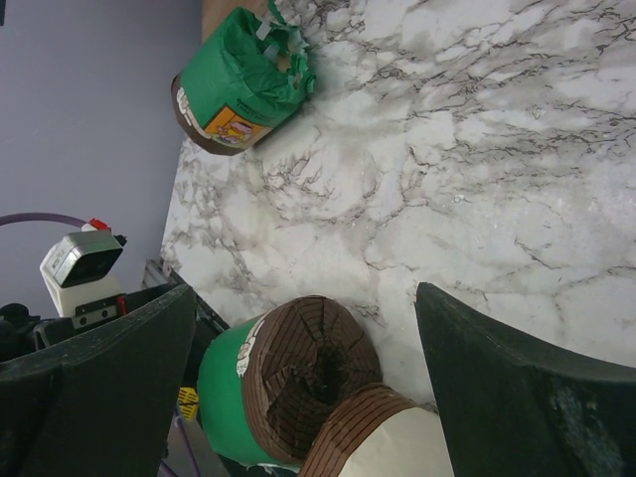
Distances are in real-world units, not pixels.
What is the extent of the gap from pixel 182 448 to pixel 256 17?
1.834 ft

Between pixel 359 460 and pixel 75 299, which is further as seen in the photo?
pixel 75 299

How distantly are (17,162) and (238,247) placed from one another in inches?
16.25

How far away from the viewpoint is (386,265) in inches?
12.24

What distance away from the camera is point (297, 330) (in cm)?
26.7

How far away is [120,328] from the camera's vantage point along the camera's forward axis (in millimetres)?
99

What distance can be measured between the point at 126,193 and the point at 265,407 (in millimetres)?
613

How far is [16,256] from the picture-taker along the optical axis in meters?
0.642

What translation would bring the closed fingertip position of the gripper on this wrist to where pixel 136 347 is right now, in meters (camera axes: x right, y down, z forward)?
(-0.041, 0.008, -0.049)

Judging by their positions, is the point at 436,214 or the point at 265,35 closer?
the point at 436,214

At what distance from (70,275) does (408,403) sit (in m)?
0.266

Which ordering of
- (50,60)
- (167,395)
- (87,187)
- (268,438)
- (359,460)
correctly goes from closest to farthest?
1. (167,395)
2. (359,460)
3. (268,438)
4. (50,60)
5. (87,187)

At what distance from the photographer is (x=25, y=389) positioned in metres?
0.063

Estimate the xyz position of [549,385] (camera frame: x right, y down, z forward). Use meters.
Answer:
(0.036, 0.023, 0.061)

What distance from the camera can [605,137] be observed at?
20.5cm

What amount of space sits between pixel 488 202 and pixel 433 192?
0.043 meters

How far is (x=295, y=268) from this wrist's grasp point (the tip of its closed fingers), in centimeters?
25.4

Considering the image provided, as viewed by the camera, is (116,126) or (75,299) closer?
(75,299)

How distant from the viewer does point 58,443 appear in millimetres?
70

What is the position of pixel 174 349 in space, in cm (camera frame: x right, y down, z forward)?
(-4.7, 3.5, 12.5)

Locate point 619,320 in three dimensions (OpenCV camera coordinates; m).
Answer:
(0.149, 0.040, 0.192)

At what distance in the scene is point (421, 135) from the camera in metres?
0.297

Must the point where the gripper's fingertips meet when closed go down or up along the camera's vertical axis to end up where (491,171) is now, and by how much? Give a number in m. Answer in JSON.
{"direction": "up", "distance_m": 0.064}

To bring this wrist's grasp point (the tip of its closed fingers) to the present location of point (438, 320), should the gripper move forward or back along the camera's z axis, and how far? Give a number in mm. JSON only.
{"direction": "back", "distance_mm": 31}

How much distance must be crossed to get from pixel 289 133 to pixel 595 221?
0.314 meters

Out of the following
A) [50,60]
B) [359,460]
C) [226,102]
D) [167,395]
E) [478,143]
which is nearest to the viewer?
[167,395]

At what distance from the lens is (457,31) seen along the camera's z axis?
0.282 metres
